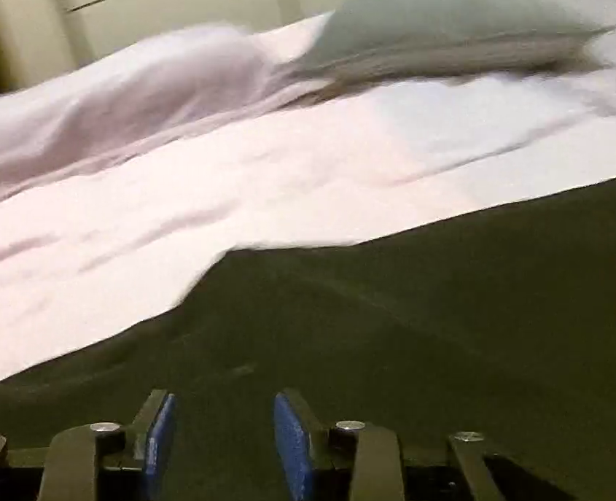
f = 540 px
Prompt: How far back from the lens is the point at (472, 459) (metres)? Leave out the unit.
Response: 0.083

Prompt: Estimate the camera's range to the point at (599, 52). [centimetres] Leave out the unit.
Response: 45.6

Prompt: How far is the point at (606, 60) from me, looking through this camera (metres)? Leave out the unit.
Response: 0.440

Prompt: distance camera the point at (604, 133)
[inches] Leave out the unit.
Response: 13.7

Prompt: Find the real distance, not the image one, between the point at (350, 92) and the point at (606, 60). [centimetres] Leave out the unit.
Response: 25.9

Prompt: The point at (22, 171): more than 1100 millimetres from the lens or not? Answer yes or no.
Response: No.

